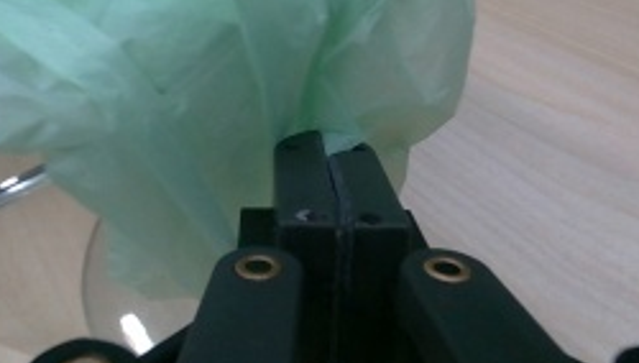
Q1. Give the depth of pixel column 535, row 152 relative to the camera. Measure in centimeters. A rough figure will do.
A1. approx. 24 centimeters

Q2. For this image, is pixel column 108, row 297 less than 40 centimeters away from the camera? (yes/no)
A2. yes

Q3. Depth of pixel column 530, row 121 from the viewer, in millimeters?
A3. approx. 250 millimeters

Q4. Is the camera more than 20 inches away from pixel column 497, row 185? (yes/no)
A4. no

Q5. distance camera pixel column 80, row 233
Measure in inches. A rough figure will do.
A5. approx. 11 inches

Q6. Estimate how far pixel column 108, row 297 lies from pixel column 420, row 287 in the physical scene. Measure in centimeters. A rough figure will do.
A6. approx. 21 centimeters

